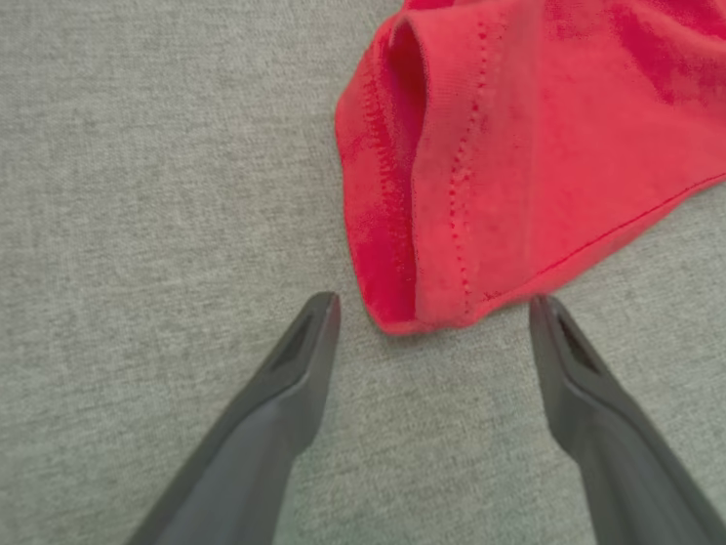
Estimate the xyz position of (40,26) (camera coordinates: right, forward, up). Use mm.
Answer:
(-93, 148, 71)

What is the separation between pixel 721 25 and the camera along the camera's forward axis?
0.168 metres

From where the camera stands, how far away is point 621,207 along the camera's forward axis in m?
0.150

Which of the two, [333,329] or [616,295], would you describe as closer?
[333,329]

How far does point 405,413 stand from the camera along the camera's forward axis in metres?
0.117

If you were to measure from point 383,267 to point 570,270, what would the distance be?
5.9cm

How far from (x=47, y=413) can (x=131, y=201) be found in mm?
53

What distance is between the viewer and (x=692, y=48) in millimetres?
160

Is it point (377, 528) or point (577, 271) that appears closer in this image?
point (377, 528)

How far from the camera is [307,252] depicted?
130 millimetres

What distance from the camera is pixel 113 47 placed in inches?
5.86

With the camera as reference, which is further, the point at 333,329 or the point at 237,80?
the point at 237,80

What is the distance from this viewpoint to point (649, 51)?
163mm

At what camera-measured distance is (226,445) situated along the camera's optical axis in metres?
0.069

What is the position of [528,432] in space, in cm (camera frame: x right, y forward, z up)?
(4.4, 12.1, -4.2)

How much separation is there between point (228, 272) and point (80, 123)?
5.8cm
